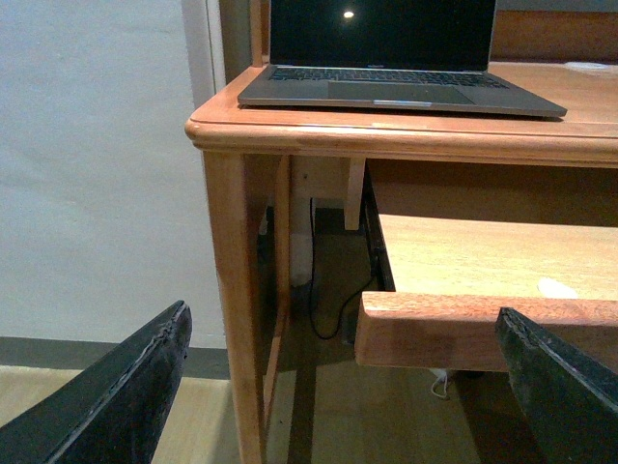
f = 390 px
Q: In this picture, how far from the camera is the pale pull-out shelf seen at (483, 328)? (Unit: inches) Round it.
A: about 9 inches
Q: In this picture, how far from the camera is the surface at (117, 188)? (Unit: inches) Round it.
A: about 27 inches
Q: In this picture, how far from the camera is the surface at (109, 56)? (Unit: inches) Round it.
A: about 23 inches
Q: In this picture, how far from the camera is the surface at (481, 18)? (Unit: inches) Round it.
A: about 20 inches
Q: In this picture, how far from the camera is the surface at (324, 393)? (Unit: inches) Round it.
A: about 38 inches
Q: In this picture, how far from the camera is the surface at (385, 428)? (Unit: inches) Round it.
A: about 35 inches
